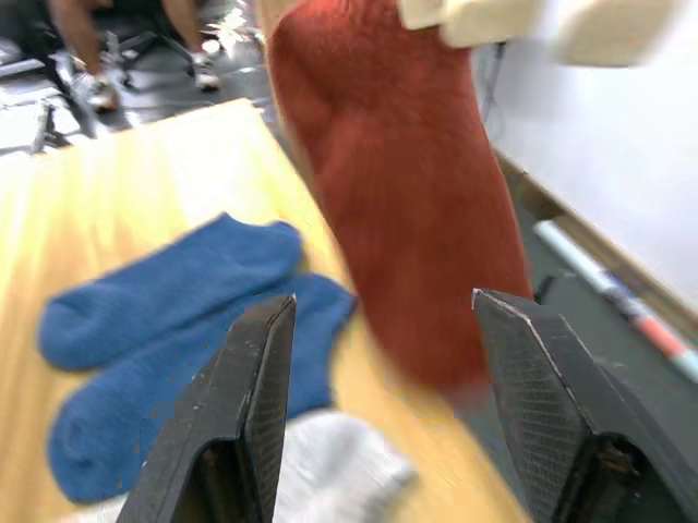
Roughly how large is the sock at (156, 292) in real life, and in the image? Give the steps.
Real span ≈ 18.4 cm
Edges: (41, 349), (291, 228)
Span in the image = √((291 − 41)² + (349 − 228)²) = 278 px
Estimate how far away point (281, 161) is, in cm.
42.9
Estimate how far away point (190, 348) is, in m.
0.266
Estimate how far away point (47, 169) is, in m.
0.464
